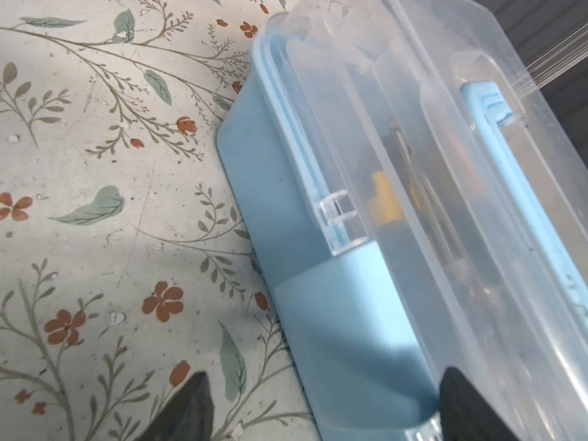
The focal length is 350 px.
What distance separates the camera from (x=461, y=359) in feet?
0.320

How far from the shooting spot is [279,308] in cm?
18.2

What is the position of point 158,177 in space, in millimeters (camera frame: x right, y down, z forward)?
(-68, -21, 187)

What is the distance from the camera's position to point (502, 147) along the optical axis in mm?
113

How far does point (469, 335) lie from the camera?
0.098 meters

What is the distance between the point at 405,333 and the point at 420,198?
4.0 cm

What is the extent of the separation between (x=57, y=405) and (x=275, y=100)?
0.129 m

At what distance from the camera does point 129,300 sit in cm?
16.1

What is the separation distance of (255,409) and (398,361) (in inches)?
3.37

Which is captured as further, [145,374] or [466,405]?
[145,374]

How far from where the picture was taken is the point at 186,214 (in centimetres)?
18.8

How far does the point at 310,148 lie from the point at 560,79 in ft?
2.640

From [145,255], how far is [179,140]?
65mm

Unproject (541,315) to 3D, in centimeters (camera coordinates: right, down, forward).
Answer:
(6.8, 2.4, 9.4)

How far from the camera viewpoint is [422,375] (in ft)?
0.353

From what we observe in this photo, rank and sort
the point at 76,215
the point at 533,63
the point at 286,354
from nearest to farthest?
the point at 76,215, the point at 286,354, the point at 533,63

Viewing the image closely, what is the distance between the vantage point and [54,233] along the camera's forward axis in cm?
15.5

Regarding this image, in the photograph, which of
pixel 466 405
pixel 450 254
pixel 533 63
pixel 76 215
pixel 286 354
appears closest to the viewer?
pixel 466 405

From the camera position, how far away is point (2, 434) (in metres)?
0.128

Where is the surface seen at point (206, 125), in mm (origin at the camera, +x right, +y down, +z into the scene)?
(-52, -54, 214)

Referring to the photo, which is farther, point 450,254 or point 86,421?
point 86,421

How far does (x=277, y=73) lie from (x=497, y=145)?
8.8cm
